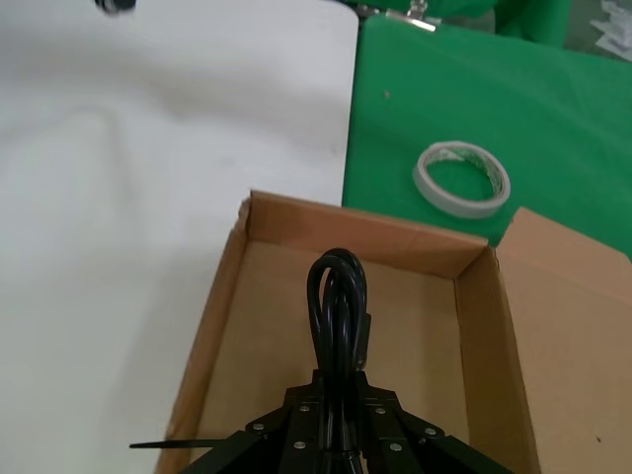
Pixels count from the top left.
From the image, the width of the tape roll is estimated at 9.0 centimetres.
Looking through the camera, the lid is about 29.3 centimetres away.
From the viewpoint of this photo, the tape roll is 35.4 centimetres away.
